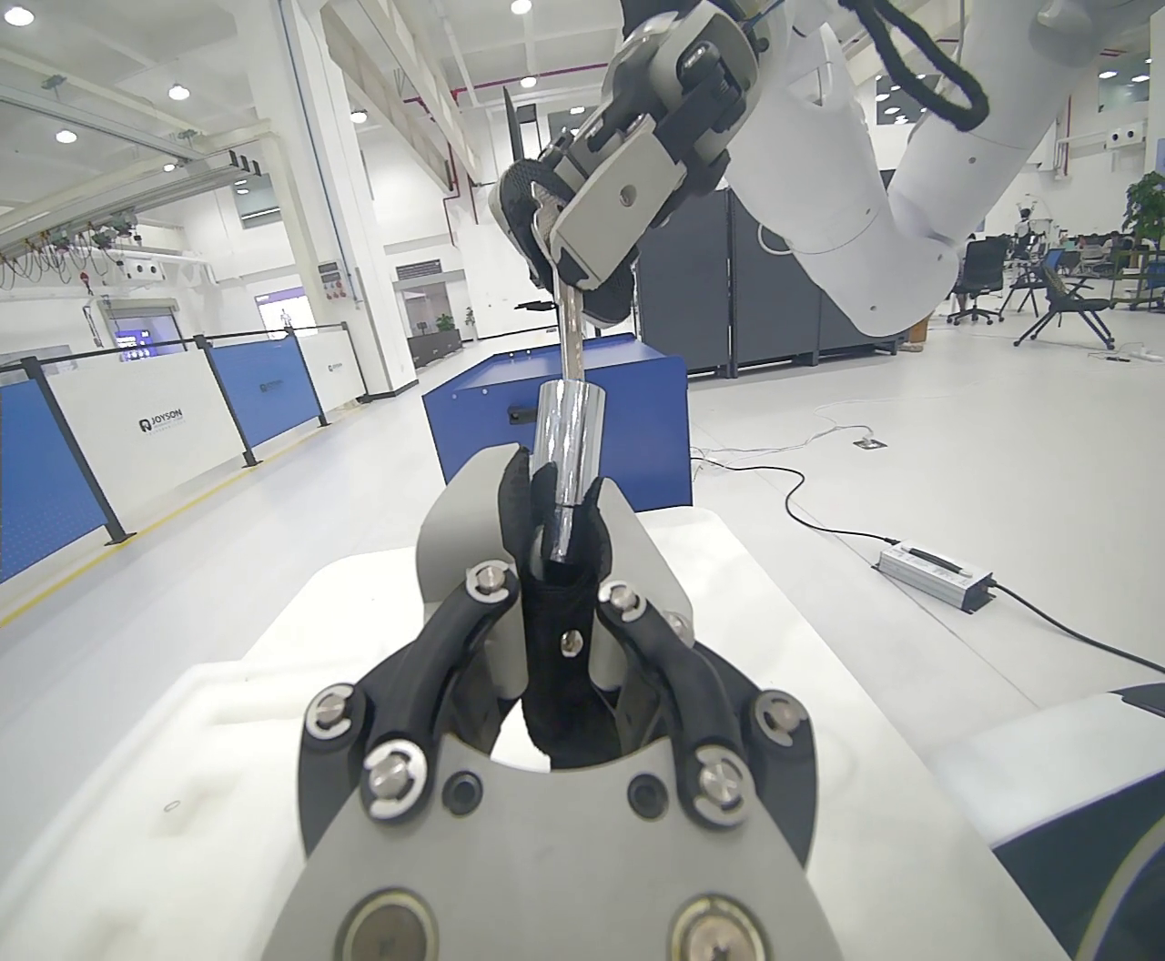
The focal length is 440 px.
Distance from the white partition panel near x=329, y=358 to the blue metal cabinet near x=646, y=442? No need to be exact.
229 inches

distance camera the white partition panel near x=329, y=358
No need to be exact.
213 inches

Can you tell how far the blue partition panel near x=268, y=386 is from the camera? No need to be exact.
169 inches

